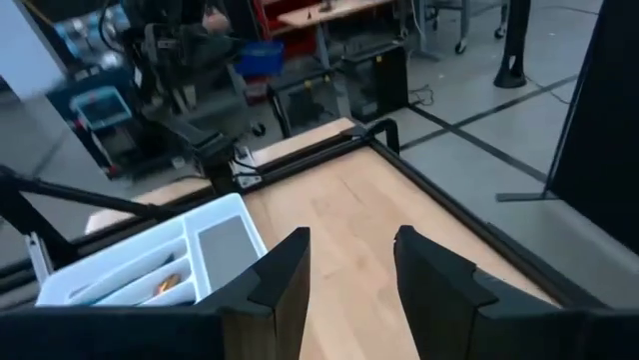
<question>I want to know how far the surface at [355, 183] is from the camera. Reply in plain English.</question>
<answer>About 70.9 centimetres.</answer>
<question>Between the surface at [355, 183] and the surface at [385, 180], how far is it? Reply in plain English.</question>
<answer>About 6.5 centimetres.</answer>
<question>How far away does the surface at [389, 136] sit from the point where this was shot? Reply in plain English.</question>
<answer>83.0 centimetres, roughly.</answer>
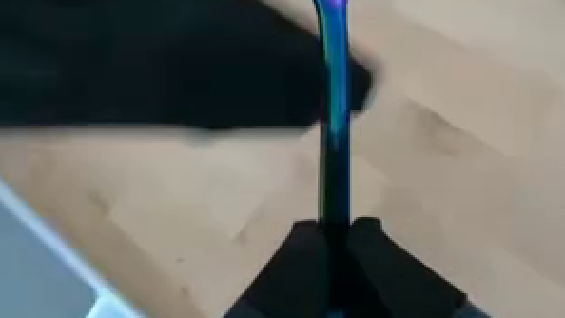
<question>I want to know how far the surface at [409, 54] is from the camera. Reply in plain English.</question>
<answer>About 40.2 centimetres.</answer>
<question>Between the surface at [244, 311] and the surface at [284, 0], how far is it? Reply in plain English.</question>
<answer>About 40.9 centimetres.</answer>
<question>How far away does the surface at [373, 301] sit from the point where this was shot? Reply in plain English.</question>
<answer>7.8 centimetres, roughly.</answer>
